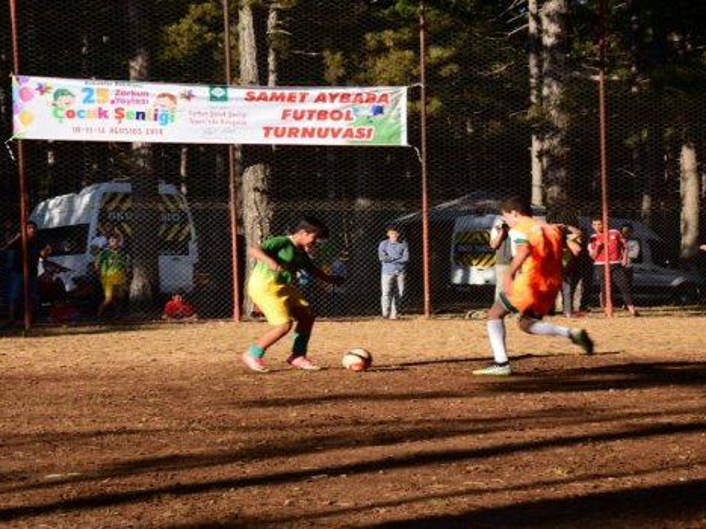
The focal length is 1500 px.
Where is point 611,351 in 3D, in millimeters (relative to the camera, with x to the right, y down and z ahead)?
(2845, 957, 16641)

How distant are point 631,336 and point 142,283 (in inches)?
408

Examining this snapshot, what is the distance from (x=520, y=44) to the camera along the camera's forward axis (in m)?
30.6

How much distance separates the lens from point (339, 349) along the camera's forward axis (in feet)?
56.7

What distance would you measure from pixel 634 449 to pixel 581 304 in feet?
54.9

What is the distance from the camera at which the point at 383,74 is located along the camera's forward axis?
32434mm

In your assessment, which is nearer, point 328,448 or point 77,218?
point 328,448

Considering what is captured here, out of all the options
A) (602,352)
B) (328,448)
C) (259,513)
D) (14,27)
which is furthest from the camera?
(14,27)

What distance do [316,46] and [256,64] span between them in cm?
557

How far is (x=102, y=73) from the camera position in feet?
98.3

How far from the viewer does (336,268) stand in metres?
29.4

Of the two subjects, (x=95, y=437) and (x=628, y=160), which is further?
(x=628, y=160)

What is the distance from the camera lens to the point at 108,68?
98.6 ft

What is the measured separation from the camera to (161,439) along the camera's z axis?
31.7ft

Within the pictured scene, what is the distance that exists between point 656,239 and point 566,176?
321 inches

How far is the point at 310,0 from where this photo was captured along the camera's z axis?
28.9m

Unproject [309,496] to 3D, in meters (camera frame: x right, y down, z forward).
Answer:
(-0.21, 1.13, 7.34)

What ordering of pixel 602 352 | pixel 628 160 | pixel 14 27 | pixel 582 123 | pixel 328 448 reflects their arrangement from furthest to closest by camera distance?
pixel 628 160 > pixel 582 123 > pixel 14 27 > pixel 602 352 > pixel 328 448

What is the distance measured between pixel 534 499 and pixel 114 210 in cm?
2163

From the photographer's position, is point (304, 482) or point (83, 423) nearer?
point (304, 482)

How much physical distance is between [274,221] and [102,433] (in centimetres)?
1589

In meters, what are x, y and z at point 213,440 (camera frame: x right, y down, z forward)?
(-0.88, 1.12, 9.55)

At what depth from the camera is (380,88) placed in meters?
23.2
